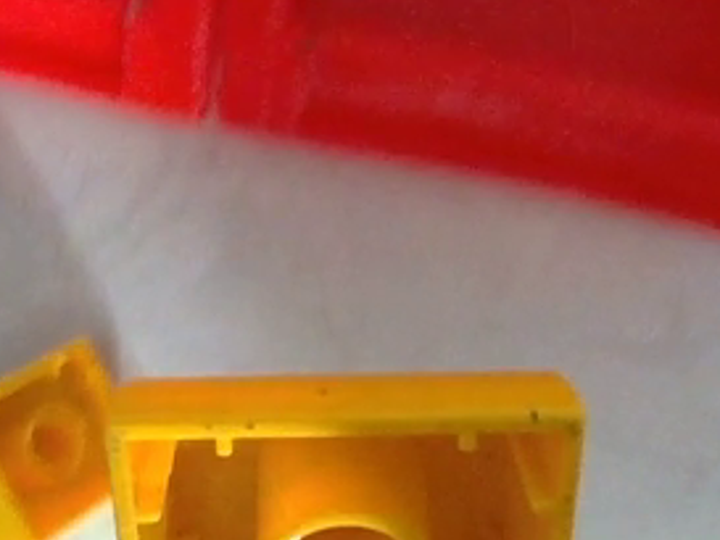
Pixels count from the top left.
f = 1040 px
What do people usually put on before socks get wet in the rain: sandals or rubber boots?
Rubber boots
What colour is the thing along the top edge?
Red
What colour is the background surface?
It is a pale grey or off-white.
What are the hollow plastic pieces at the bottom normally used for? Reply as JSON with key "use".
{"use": "building toy structures"}
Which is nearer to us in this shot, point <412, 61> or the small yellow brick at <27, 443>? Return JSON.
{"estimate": "point <412, 61>"}
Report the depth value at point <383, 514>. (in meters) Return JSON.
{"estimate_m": 0.075}
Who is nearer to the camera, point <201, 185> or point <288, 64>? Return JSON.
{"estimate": "point <288, 64>"}
